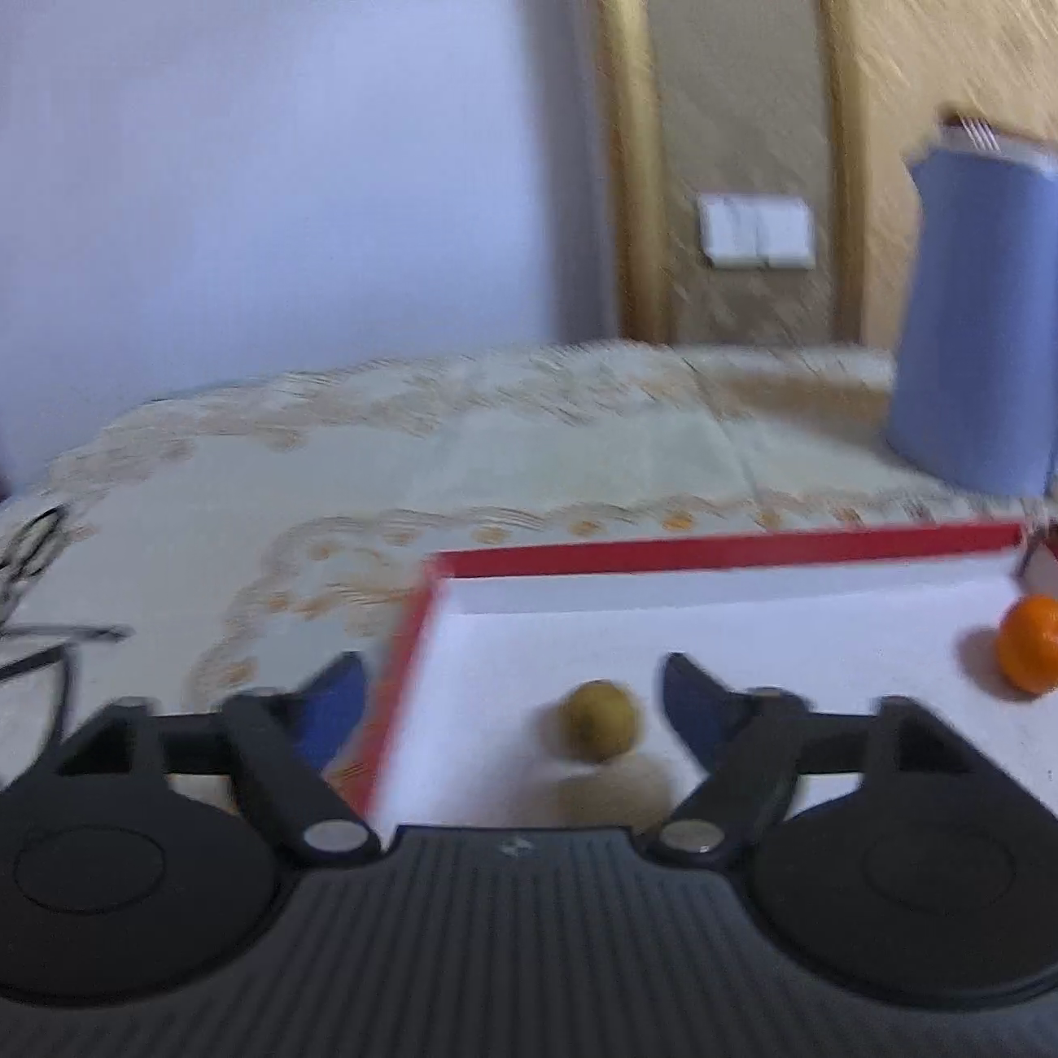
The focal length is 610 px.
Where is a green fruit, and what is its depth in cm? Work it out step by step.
Position in the image: (602, 718)
Edge pixels: (563, 735), (636, 704)
Size in pixels = √((636 - 563)² + (735 - 704)²) = 79 px
True size ≈ 2.7 cm
Distance from the camera = focal length × true size / size in pixels = 610 × 2.7 / 79 = 20.8 cm
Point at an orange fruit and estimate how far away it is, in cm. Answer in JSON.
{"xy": [1027, 652], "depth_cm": 17.8}
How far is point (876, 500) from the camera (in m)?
0.326
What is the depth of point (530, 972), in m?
0.042
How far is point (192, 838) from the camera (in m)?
0.055
